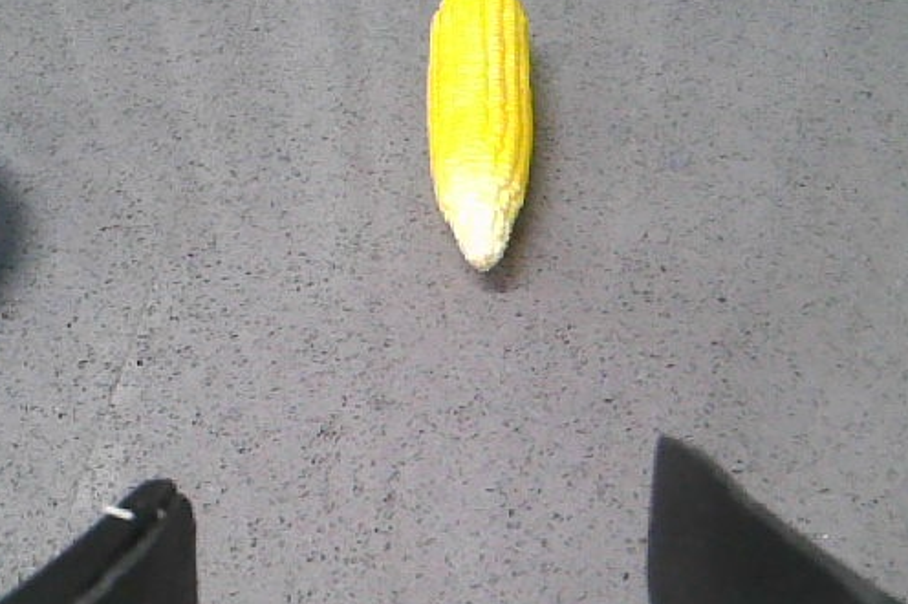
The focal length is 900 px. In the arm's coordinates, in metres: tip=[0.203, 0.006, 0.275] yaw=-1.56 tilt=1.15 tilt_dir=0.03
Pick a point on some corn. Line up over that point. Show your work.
Corn: at (478, 55)
Where the gripper would land: below the image
Offset right in the image: about 0.021 m
Offset up in the image: about 0.308 m
Image right, in the arm's axes = (cos(yaw), sin(yaw)) = (cos(-1.56), sin(-1.56)) = (0.011, -1.000)
Image up, in the arm's axes = (-sin(yaw), cos(yaw)) = (1.000, 0.011)
Move = offset right * image right + offset up * image up = 0.021 * (0.011, -1.000) + 0.308 * (1.000, 0.011) = (0.308, -0.018) m
Target = tip + move = (0.203, 0.006) + (0.308, -0.018) = (0.511, -0.012) m
Length of the move = sqrt(0.308^2 + (-0.018)^2) = 0.309 m
Already lined up (within 0.02 m)? 0.309 >= 0.02, so no
